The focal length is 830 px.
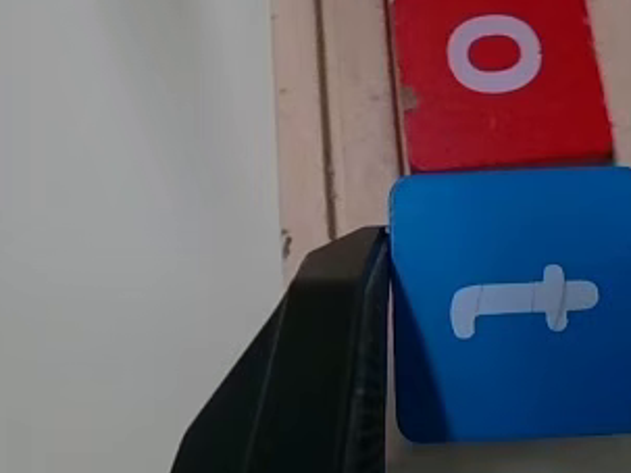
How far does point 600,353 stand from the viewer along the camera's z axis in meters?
0.09

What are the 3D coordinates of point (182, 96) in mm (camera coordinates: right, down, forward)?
(-23, -24, 145)

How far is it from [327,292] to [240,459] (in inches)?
0.78

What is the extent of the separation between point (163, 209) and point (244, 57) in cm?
3.0

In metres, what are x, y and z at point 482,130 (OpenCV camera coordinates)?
(0.025, -0.016, 0.122)

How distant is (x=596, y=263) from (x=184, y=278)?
70mm

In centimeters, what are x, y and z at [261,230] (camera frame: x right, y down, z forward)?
(-0.8, -0.1, 13.7)

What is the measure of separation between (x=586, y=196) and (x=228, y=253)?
64 mm

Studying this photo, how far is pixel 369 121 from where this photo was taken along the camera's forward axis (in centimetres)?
13.3

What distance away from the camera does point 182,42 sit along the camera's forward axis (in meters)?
0.15

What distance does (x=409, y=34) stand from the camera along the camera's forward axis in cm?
12.8

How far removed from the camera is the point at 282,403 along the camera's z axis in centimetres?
6.9

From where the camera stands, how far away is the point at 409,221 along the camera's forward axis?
97 mm

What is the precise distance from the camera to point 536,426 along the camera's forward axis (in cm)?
9.2

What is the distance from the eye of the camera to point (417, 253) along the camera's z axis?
0.315 feet

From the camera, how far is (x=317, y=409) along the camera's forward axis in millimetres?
67

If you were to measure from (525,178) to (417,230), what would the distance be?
1.4 cm

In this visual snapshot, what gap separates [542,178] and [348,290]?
0.098ft
